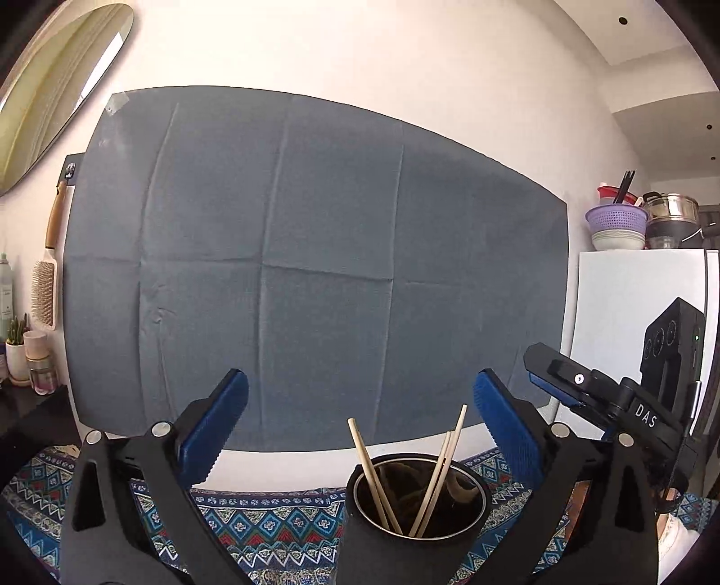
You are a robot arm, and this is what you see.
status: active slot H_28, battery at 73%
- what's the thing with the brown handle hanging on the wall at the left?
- a hairbrush
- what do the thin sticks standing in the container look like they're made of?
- they look like they're made of wood or bamboo.
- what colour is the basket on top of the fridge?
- the basket is purple.
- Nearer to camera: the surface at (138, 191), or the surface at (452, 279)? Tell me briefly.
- The surface at (138, 191) is nearer.
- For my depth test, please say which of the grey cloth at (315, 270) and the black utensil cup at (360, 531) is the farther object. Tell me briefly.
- It's the grey cloth.
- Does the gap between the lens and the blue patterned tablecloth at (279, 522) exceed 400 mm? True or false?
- false
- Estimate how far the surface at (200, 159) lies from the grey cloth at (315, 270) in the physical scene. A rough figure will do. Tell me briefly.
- ~260 mm
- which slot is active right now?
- the active slot is H_28.
